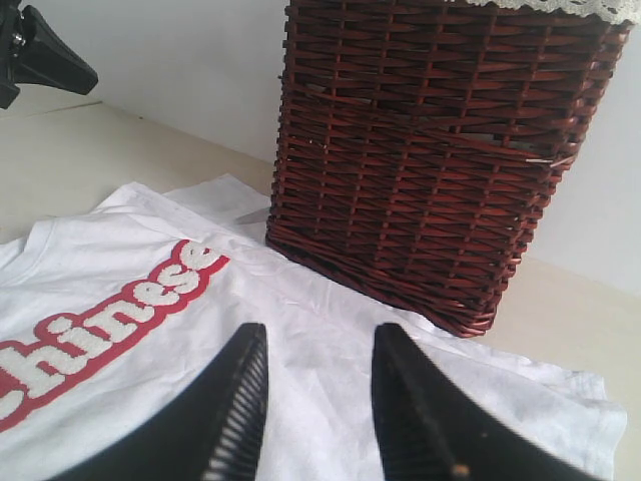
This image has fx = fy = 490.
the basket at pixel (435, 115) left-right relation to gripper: right
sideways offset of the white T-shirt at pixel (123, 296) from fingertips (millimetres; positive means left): +173
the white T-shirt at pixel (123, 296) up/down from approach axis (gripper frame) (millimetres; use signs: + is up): -149
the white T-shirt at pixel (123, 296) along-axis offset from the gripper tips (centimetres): 29.8
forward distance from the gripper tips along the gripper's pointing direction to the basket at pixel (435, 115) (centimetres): 33.5
